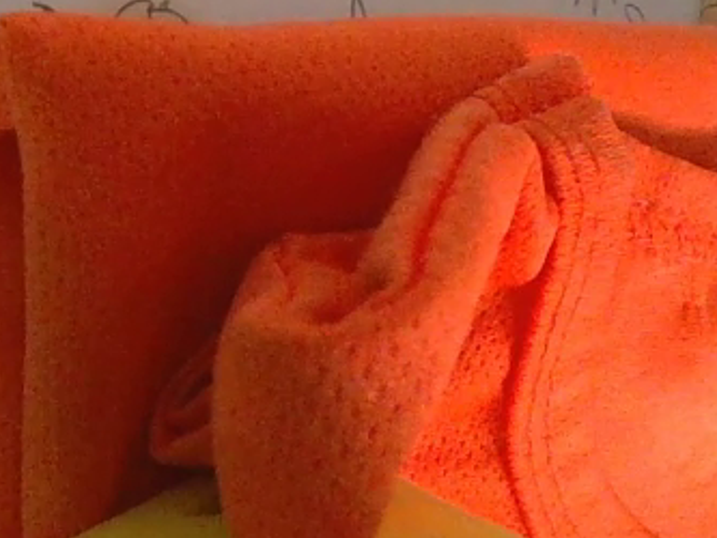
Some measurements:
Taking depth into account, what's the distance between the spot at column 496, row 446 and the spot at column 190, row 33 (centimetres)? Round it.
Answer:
Straight line: 6cm.
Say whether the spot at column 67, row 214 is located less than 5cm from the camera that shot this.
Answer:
No.
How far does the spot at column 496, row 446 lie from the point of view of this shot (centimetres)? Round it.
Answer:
Its depth is about 10cm.
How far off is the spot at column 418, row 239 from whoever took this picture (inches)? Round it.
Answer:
Approximately 3in.
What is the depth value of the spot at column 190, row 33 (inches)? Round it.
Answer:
3in.
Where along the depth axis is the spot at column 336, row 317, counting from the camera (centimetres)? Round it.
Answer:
Maybe 7cm.
